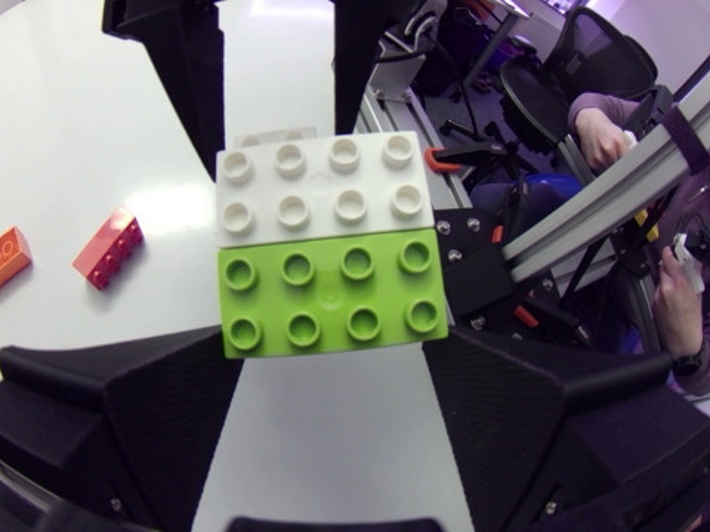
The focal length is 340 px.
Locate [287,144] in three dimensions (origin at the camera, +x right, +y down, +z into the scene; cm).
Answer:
(-2.2, -3.9, 10.2)

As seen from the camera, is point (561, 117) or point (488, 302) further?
point (561, 117)

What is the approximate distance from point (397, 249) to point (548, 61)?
1.800 m

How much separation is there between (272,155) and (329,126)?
287mm

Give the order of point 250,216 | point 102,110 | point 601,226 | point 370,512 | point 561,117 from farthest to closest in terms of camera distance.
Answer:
point 561,117 → point 102,110 → point 370,512 → point 601,226 → point 250,216

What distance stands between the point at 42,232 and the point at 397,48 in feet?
1.351

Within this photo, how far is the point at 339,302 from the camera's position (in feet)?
0.319

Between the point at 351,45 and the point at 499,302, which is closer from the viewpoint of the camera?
the point at 351,45

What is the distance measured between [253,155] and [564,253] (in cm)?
19.6

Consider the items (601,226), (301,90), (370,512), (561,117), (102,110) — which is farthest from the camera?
(561,117)

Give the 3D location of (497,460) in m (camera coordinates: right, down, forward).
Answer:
(0.033, 0.045, 0.063)

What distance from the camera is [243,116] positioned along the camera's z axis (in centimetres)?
32.7

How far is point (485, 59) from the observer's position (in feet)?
5.135

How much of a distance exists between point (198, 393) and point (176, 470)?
0.023 m

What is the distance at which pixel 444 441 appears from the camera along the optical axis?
266 millimetres

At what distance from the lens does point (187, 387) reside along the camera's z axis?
0.071 meters

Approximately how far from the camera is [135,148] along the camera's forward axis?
26.7cm

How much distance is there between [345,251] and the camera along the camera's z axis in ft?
0.315

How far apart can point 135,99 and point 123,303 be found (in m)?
0.240

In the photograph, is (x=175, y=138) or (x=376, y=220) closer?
(x=376, y=220)

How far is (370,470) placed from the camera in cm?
23.6

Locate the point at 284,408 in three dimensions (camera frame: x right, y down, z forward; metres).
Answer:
(-0.051, 0.109, 0.235)

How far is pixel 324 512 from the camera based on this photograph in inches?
8.31
